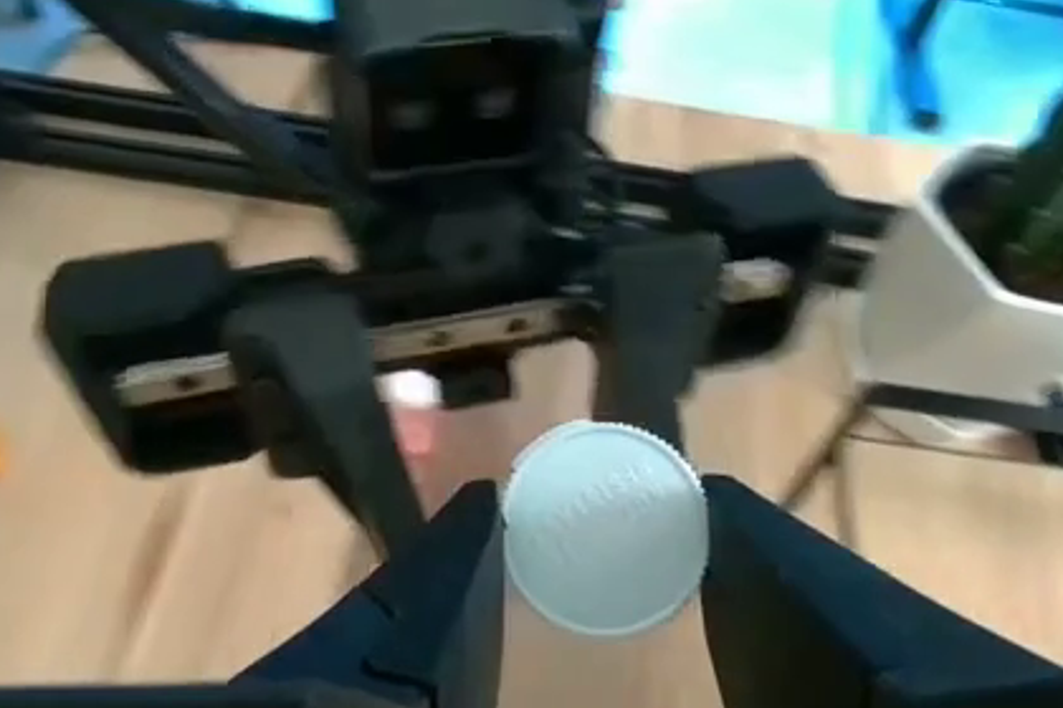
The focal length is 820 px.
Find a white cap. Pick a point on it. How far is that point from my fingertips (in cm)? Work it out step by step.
Where the fingertips would meet: pixel (607, 512), depth ≈ 10.9 cm
White cap: pixel (603, 509), depth ≈ 10.1 cm
Ahead = object depth − fingertip depth = 10.1 − 10.9 = -0.8 cm
Right of the fingertips ≈ -0.1 cm
Down from the fingertips ≈ -0.2 cm
Total distance = √(ahead² + right² + down²) = √((-0.8)² + (-0.1)² + (-0.2)²) = 0.8 cm
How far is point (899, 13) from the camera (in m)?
2.527
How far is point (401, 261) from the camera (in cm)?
19.4
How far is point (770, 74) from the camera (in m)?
2.308
